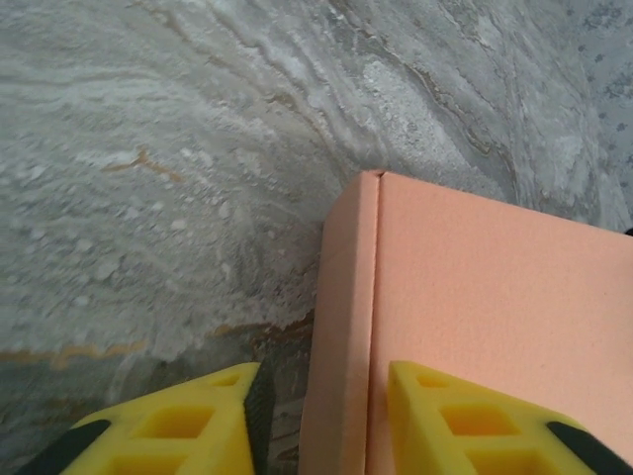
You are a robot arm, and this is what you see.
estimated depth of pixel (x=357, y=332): 0.099 m.
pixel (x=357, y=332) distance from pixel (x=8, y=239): 0.083 m.
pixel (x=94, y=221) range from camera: 0.097 m.
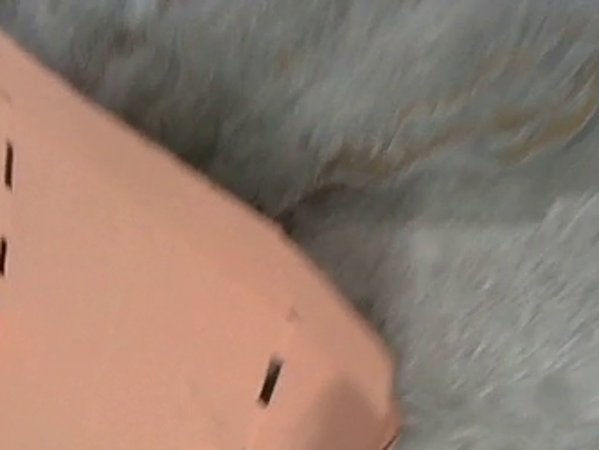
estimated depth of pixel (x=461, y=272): 0.195 m.
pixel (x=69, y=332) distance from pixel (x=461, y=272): 0.174 m.
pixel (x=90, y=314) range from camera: 0.282 m.
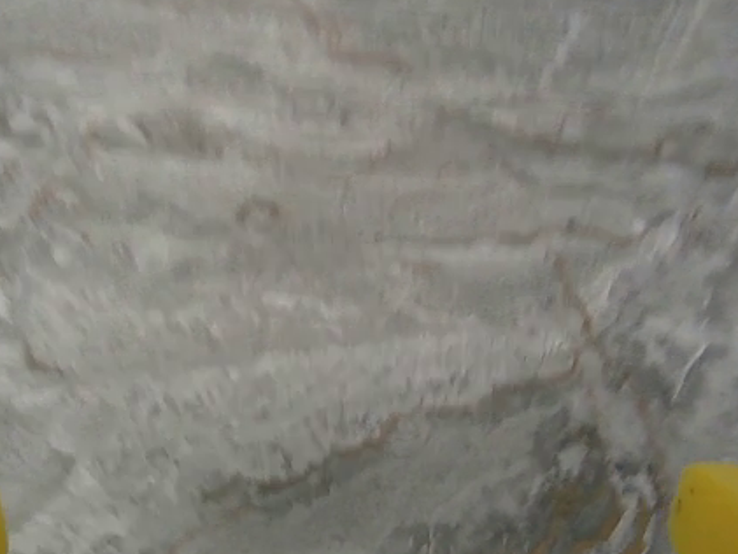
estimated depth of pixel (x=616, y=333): 0.204 m.
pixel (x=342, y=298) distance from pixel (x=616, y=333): 0.081 m.
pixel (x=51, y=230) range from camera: 0.219 m.
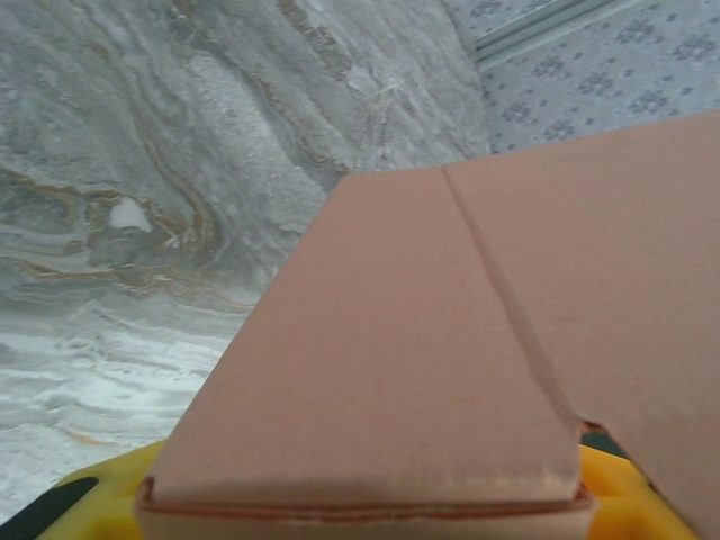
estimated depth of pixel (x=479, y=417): 0.061 m.
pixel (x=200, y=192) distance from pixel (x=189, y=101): 0.059 m.
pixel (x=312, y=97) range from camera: 0.377 m.
